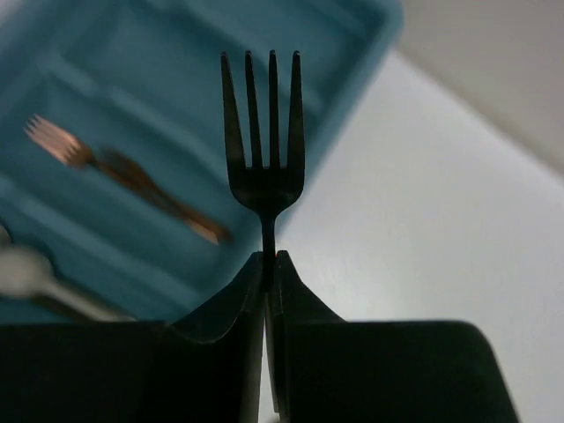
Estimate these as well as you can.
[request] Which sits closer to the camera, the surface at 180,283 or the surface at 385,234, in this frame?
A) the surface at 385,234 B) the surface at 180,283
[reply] B
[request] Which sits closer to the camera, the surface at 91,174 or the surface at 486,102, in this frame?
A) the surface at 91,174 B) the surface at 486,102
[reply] A
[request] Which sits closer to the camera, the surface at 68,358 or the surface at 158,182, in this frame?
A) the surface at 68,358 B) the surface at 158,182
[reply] A
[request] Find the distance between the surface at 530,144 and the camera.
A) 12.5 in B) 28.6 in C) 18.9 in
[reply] C
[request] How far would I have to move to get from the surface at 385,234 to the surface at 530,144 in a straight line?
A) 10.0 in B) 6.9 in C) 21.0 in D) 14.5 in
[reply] A
